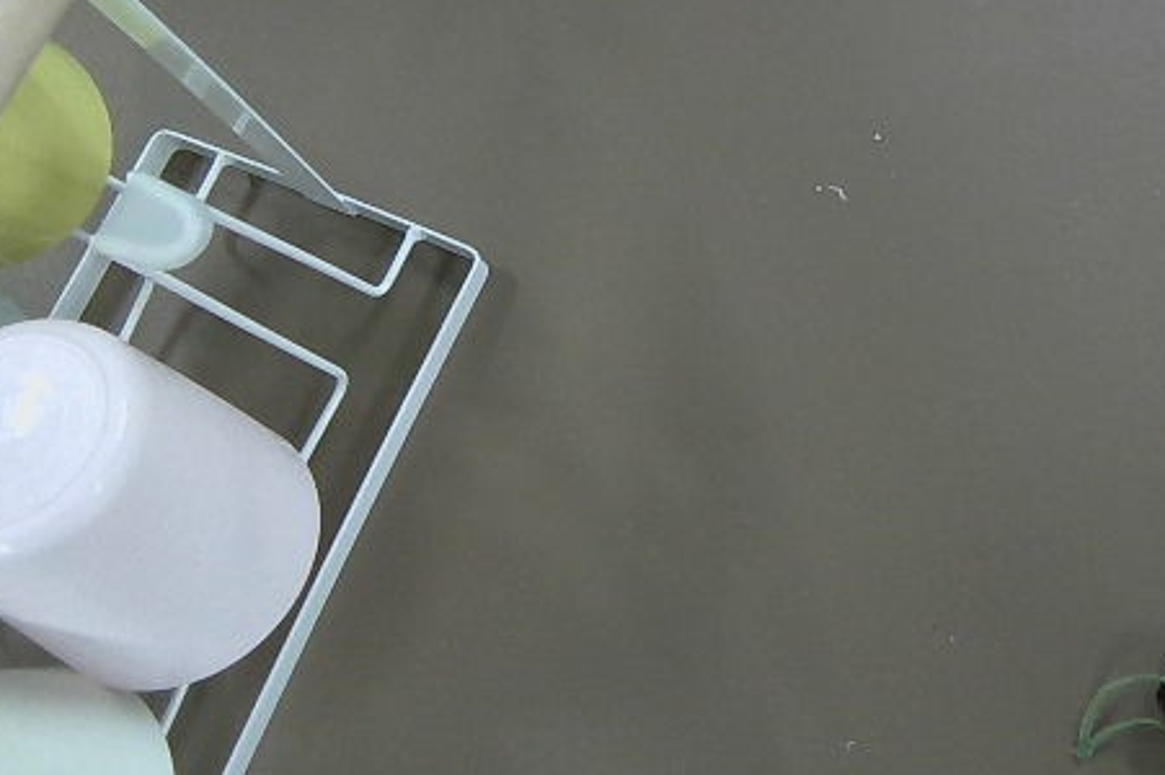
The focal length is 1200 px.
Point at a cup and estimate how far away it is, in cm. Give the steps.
Pixel: (107, 505)
Edges: (21, 628), (178, 376)
Apparent size = √((178 − 21)² + (628 − 376)²) = 297 px
Real size ≈ 6.3 cm
Distance = focal length × real size ÷ apparent size = 1200 × 6.3 ÷ 297 = 25.5 cm
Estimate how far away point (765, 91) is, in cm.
44.5
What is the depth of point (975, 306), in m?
0.418
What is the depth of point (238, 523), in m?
0.286
